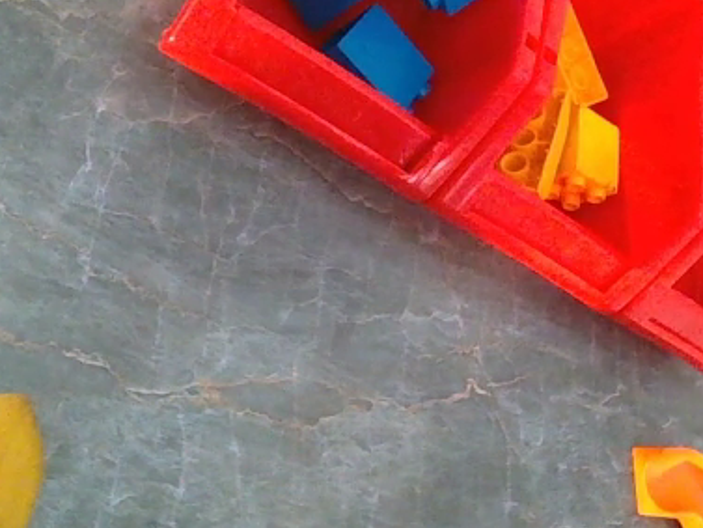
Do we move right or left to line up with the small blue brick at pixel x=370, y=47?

left

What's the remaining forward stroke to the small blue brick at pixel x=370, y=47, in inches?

8.5 in

